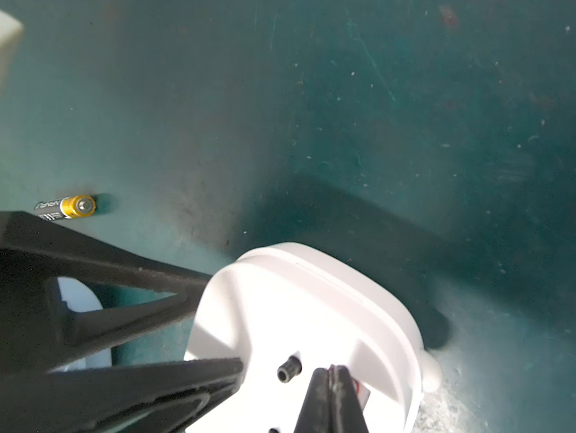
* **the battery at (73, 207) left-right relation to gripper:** Left.
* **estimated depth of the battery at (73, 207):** 21.4 cm.
